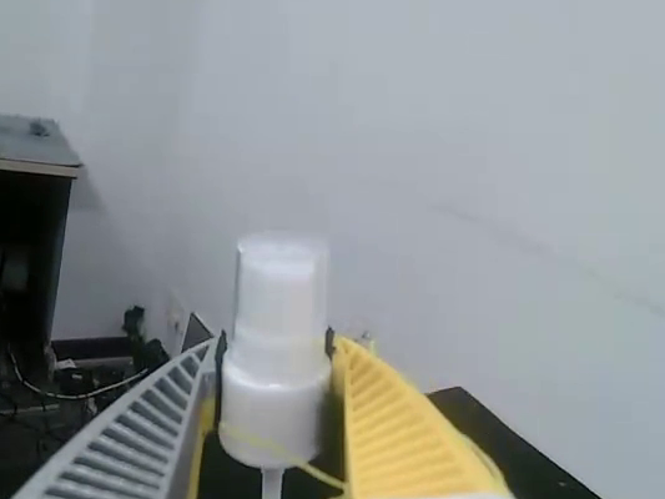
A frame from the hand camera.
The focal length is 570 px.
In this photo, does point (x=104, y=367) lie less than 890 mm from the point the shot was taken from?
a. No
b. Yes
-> a. No
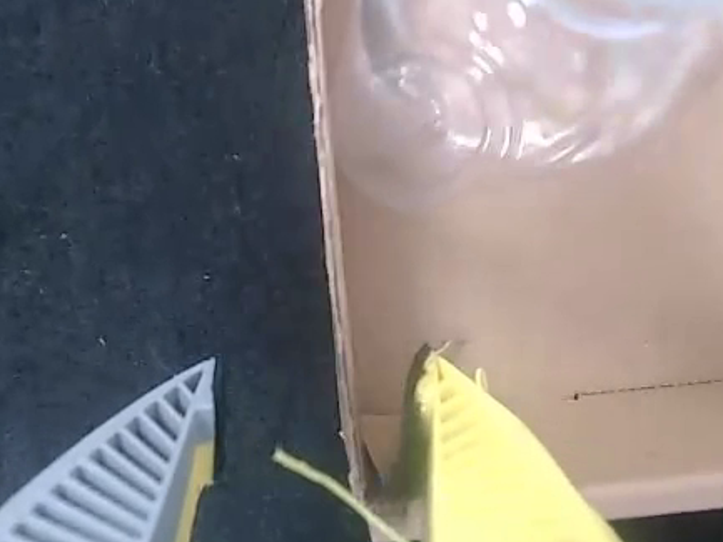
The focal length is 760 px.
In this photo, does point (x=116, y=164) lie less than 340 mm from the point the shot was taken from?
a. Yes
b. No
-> a. Yes
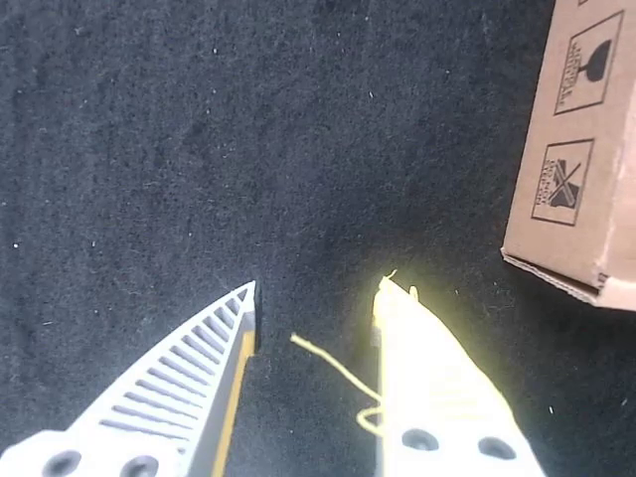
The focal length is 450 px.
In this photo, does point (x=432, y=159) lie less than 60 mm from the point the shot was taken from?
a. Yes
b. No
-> b. No
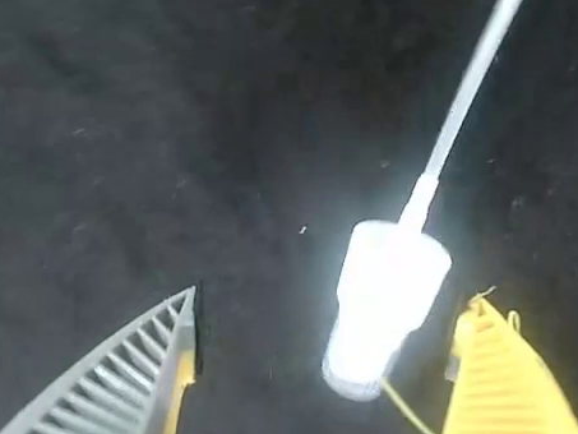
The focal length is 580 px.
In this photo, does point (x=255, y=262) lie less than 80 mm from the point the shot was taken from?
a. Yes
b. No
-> b. No
